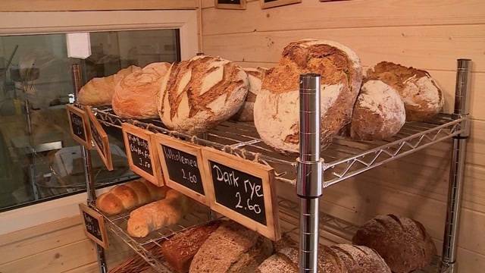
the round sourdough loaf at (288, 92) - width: 0.25 meters
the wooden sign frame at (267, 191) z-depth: 1.26 meters
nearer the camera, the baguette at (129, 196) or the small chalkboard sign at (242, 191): the small chalkboard sign
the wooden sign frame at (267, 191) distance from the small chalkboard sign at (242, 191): 0.08 meters
